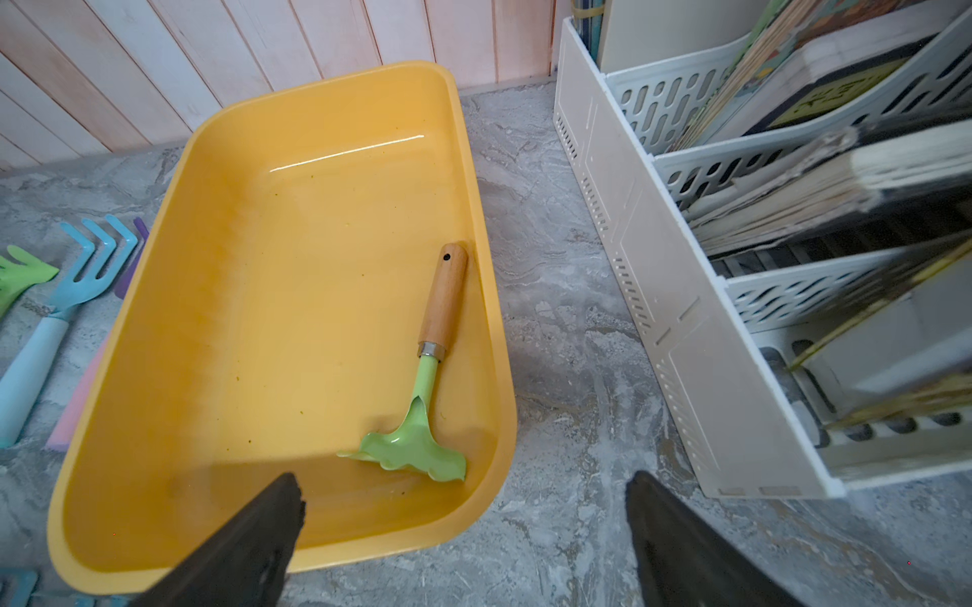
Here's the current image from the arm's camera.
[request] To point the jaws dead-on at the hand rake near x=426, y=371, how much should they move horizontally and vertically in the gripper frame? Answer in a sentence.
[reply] To center the hand rake near x=426, y=371 on the tool axis, the gripper moves 0.030 meters to the left and 0.059 meters down.
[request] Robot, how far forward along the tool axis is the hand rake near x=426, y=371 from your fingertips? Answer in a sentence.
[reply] Moving straight along its axis, the tool tip reaches the level of the hand rake near x=426, y=371 after 0.128 meters.
